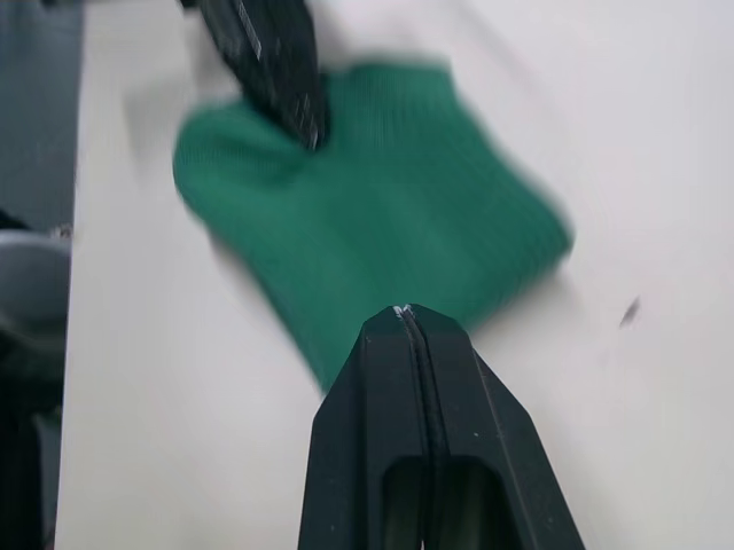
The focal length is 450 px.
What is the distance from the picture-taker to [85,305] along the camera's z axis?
5.32 inches

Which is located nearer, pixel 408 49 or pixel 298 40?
pixel 298 40

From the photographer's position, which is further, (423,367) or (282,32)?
(282,32)

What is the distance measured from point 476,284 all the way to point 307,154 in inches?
2.86

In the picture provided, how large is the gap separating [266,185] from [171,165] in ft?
0.148

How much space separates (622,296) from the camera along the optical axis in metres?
0.135

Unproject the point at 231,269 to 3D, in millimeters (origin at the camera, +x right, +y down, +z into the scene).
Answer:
(-43, -1, 143)

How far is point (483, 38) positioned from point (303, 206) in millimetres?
130

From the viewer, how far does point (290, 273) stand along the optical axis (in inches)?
5.15

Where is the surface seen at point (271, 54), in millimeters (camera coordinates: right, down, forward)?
(-31, -72, 144)

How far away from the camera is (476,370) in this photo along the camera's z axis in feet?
0.227

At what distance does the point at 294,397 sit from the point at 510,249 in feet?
0.241

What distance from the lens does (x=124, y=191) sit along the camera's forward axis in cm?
15.9

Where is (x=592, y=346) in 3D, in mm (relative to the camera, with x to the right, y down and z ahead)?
(65, 21, 127)

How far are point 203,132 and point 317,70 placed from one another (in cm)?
4.5

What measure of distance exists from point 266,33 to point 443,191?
0.076 meters

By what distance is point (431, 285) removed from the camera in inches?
4.95

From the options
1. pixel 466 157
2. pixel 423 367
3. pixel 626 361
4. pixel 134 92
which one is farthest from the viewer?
pixel 134 92

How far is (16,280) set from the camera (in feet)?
0.874

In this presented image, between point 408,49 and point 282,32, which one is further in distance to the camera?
point 408,49

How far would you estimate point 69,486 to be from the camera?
0.109 metres

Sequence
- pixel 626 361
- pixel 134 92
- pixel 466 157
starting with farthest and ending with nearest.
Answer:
1. pixel 134 92
2. pixel 466 157
3. pixel 626 361

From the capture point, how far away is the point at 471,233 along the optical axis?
0.133 m
